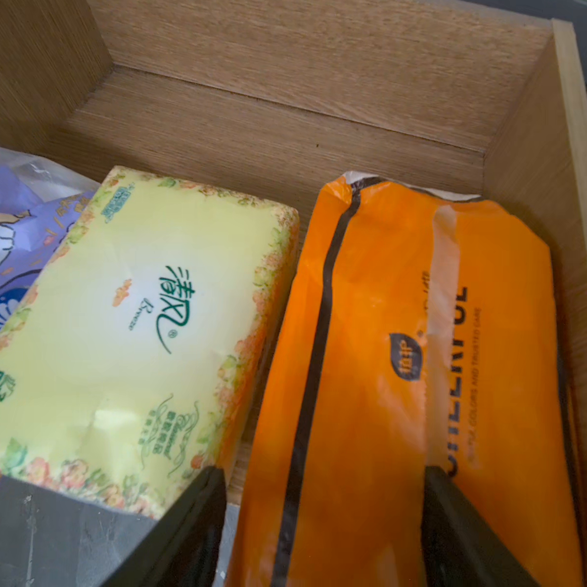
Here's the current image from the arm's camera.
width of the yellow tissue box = 8.9 cm.
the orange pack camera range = 10.7 cm.
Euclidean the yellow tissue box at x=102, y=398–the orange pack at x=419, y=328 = 10.5 cm.
